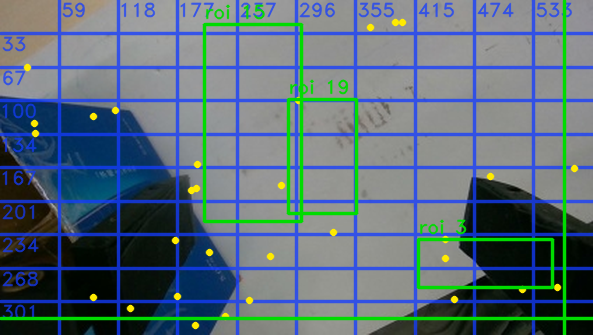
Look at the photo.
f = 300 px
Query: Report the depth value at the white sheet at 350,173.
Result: 35.9 centimetres.
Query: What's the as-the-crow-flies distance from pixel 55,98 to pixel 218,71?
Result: 20.2 centimetres.
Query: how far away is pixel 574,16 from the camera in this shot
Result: 32.7 centimetres.
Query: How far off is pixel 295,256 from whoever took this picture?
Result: 37.4 centimetres.
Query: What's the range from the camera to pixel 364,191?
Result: 36.1 centimetres.
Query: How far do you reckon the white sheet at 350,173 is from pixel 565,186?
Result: 25.1 centimetres.
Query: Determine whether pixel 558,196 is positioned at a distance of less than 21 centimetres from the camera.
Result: No.
